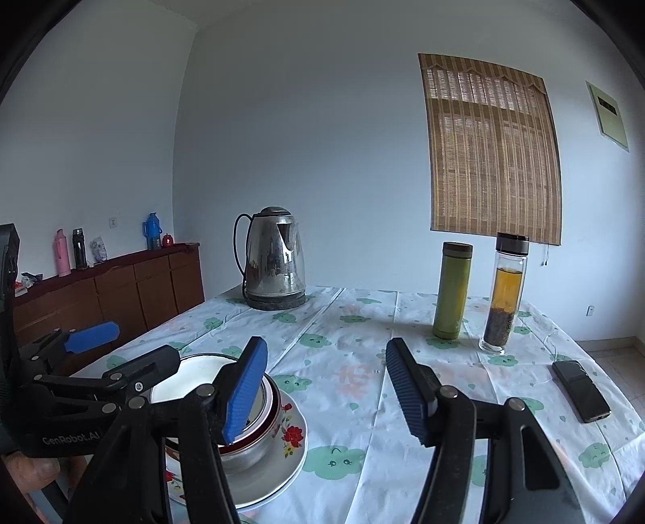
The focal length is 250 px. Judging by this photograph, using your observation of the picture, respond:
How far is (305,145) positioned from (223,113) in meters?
1.012

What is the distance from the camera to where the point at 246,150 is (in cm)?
188.7

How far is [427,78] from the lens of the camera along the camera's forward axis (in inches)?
52.25

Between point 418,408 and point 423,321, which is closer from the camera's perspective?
point 418,408

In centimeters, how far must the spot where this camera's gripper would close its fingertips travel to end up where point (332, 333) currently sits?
35.4

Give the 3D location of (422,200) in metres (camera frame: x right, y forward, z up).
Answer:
(0.686, 1.595, 0.544)

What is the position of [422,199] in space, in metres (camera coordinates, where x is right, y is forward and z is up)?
(0.690, 1.595, 0.550)

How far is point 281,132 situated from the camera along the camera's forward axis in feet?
5.756

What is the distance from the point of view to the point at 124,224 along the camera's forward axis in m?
1.762

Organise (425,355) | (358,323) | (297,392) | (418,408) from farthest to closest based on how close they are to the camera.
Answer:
1. (358,323)
2. (425,355)
3. (297,392)
4. (418,408)

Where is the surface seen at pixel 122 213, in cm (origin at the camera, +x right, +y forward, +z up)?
(-193.5, 172.0, 61.4)

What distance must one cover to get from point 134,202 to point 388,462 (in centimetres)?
271.7

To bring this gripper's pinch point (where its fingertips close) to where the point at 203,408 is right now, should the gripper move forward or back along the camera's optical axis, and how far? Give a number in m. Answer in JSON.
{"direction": "back", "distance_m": 0.061}

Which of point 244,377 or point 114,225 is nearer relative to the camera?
point 244,377

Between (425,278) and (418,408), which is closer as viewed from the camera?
(418,408)

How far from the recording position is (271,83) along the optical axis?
1.658 metres

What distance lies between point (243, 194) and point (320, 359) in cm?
195.4

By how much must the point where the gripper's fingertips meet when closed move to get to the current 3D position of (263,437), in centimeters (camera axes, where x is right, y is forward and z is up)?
(-4.7, 2.4, -8.4)

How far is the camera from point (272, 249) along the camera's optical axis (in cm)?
58.9

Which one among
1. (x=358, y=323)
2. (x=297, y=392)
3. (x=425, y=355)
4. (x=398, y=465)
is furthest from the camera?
(x=358, y=323)

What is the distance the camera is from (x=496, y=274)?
36.0 cm

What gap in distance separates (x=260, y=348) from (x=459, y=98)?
212.6cm

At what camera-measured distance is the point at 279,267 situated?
59.9 cm

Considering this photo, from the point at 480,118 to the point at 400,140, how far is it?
710mm

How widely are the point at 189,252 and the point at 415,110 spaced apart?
7.737ft

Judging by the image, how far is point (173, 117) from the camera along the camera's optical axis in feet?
6.573

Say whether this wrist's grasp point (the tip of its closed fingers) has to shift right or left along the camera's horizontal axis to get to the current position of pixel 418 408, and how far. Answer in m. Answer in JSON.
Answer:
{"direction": "right", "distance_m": 0.032}
